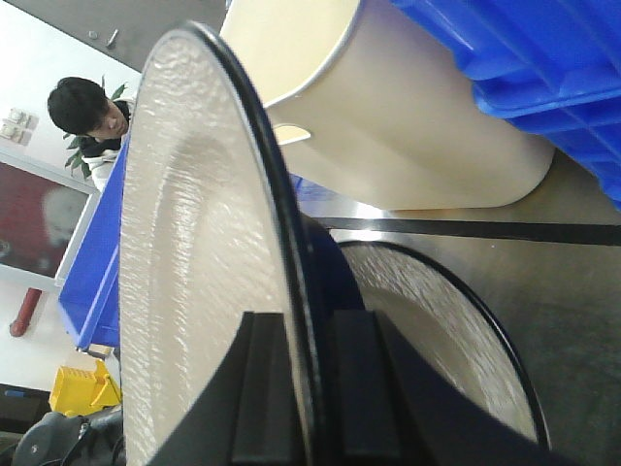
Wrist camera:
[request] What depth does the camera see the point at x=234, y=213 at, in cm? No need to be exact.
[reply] 19 centimeters
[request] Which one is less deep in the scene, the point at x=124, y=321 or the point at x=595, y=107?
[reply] The point at x=595, y=107
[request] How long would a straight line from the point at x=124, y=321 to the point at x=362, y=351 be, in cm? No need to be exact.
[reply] 20 centimeters
